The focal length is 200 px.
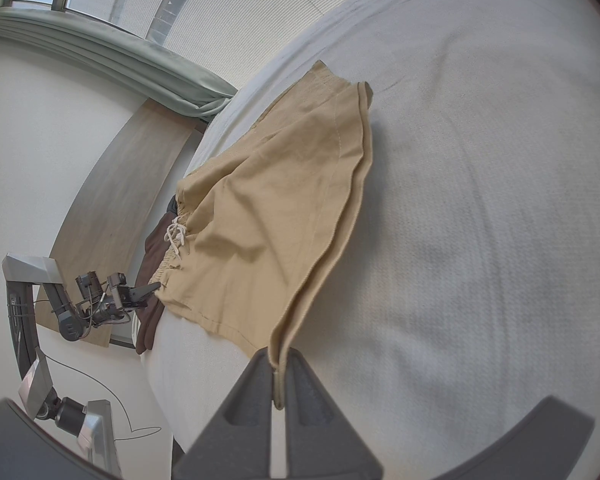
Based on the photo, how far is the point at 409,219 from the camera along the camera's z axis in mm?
114

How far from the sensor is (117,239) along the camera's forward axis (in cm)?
69.8

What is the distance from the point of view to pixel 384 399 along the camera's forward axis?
0.08 metres

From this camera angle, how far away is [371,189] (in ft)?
0.46

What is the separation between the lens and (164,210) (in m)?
0.93

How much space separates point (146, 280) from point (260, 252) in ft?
1.67

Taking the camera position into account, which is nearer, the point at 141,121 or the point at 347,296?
the point at 347,296

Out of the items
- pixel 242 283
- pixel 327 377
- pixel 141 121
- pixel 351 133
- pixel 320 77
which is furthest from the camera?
pixel 141 121

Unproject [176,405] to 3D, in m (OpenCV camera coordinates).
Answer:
(-0.184, 0.258, 0.210)

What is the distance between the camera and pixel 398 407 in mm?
76

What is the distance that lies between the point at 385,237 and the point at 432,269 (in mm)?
36

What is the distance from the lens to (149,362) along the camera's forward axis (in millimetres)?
365

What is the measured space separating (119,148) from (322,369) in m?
1.32

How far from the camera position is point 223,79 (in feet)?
3.27

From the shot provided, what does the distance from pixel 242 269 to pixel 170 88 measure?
4.501ft

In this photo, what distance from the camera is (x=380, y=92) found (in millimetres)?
165

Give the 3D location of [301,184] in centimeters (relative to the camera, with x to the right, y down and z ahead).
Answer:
(0.1, -4.6, 16.3)

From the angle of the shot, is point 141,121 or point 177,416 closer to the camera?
point 177,416

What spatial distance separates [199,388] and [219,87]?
4.737 ft

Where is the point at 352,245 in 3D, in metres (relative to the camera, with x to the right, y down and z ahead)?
(0.036, 0.004, 0.136)

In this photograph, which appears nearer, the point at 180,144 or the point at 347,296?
the point at 347,296

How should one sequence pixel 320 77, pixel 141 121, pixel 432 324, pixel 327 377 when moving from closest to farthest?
1. pixel 432 324
2. pixel 327 377
3. pixel 320 77
4. pixel 141 121

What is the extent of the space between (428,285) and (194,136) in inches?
59.05
